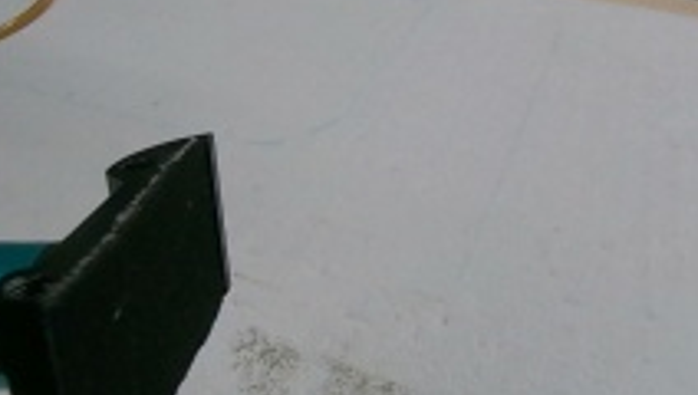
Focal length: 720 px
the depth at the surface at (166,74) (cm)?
I'd estimate 32.7 centimetres.
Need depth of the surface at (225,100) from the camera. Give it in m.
Estimated at 0.309 metres.
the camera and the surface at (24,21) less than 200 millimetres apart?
no
